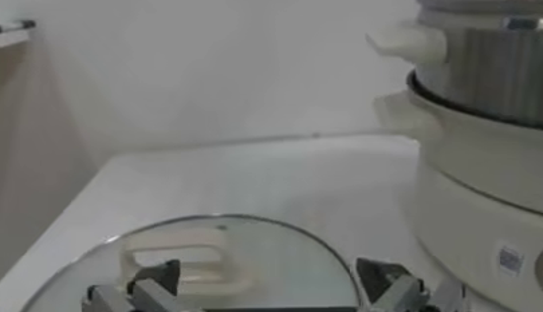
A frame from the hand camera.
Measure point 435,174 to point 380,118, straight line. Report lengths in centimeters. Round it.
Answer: 6 centimeters
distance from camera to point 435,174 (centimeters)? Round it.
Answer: 36 centimeters
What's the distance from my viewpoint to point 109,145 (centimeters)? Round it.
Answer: 72 centimeters
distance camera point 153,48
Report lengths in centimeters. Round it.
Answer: 66 centimeters
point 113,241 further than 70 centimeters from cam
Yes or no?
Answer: No
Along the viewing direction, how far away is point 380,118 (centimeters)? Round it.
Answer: 37 centimeters
